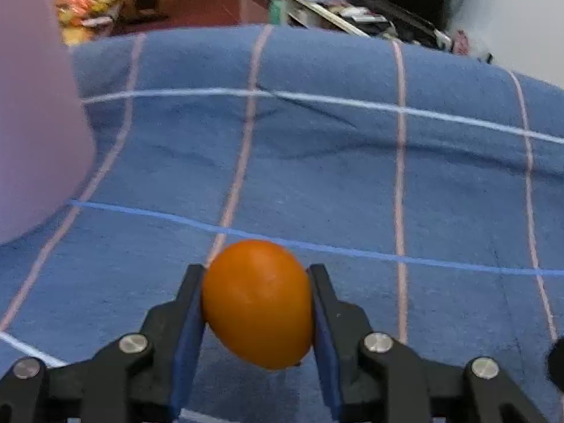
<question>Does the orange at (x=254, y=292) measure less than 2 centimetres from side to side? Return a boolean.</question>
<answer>False</answer>
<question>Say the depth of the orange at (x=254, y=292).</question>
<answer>9.6 centimetres</answer>
